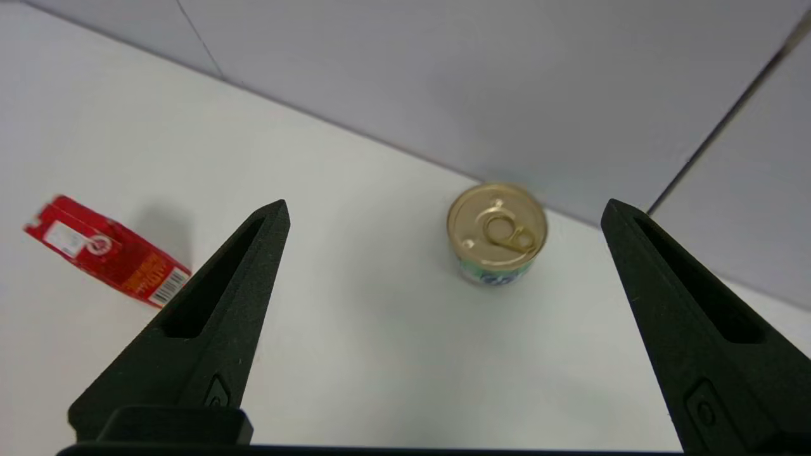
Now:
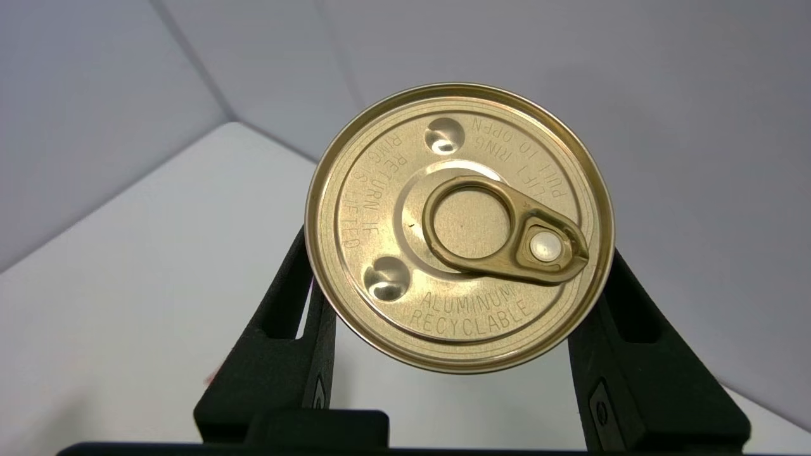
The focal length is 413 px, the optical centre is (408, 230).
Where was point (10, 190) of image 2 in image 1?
out of view
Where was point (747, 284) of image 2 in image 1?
[472, 71]
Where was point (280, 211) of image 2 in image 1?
[84, 90]
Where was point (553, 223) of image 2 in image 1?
moved
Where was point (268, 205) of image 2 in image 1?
[67, 85]
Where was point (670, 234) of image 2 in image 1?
[418, 36]
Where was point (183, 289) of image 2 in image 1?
out of view
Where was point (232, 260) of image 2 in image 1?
[33, 146]
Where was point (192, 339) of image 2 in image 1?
[1, 229]
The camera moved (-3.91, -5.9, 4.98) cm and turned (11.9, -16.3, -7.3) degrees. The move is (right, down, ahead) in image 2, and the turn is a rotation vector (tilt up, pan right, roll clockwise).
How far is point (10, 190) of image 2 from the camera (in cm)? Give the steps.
Match in image 1: out of view, so can't triangulate
Depth ≈ 52.4 cm
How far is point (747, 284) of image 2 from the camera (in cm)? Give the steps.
Match in image 1: (472, 71)
Lens distortion: small
Without the rotation = (472, 71) rotated by (-11.9, 16.3, 7.3) degrees = (610, 171)
Disparity in x = 610 − 747 = -137 px
Pixels from centre = 610 − 408 = 202 px
Depth = (focal length × move right − pixels from centre × move ahead) / disparity = (413 × (-3.91) − 202 × 4.98) / (-137) = (-1614.83 − 1005.96) / (-137) = -2620.79 / (-137) = 19.1 cm
